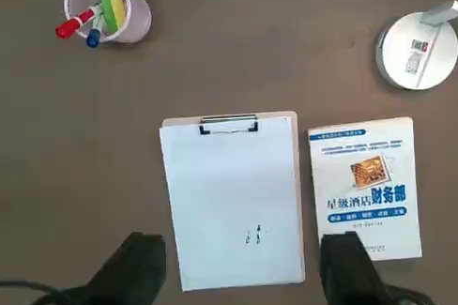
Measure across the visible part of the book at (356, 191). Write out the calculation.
Actual size ≈ 16.7 cm
Endpoints: (316, 195), (416, 187)
Size in pixels = √((416 − 316)² + (195 − 187)²) = 100 px
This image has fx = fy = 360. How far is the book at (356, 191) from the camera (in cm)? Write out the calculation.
Distance from the camera = focal length × actual size / size in pixels = 360 × 16.7 / 100 = 60.1 cm
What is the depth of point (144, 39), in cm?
58.3
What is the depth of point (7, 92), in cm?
59.7
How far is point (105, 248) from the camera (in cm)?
64.1
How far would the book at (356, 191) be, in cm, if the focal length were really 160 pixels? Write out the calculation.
Distance from the camera = focal length × actual size / size in pixels = 160 × 16.7 / 100 = 26.7 cm
